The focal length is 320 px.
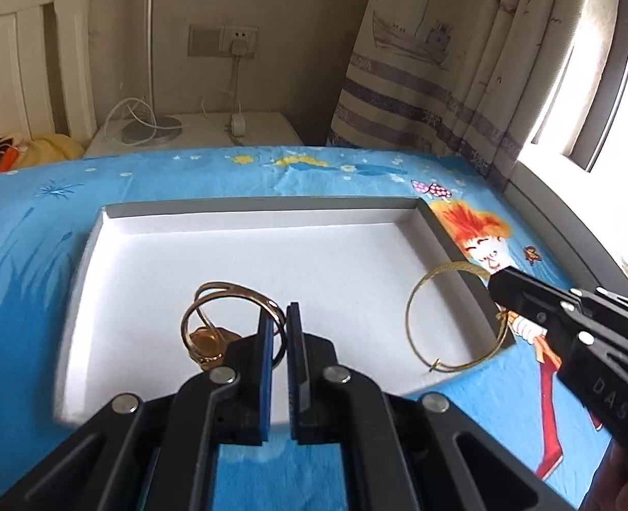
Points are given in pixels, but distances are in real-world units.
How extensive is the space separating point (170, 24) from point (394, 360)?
0.813 metres

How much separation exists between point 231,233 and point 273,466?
176 mm

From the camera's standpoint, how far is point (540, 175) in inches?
14.76

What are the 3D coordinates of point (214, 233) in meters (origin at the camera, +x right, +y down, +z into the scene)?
(-0.079, -0.018, 0.243)

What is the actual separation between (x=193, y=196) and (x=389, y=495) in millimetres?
281

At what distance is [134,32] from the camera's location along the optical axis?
52.6 cm

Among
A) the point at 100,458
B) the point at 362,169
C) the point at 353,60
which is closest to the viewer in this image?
the point at 100,458

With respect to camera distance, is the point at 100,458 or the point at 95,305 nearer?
the point at 100,458

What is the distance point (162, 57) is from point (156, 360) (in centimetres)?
75.6

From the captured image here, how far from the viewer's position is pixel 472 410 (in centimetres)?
18.5

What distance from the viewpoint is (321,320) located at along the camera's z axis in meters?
0.214

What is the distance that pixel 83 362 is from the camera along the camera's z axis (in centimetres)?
14.1

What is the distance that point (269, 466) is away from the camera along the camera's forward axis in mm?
142

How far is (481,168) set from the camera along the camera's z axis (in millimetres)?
458

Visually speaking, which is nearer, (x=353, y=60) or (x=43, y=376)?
(x=43, y=376)

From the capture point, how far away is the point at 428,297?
0.248m

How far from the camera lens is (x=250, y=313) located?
20.5cm

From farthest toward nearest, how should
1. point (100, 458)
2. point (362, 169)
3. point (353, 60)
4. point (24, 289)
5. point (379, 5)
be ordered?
point (353, 60) → point (379, 5) → point (362, 169) → point (24, 289) → point (100, 458)

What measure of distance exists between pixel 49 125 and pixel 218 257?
772 mm

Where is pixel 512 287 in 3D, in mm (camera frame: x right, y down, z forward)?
(101, 17, 137)

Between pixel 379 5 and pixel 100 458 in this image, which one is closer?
pixel 100 458

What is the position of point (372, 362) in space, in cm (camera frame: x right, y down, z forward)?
(3.9, 7.1, 19.8)

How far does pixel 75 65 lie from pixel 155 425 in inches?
31.68
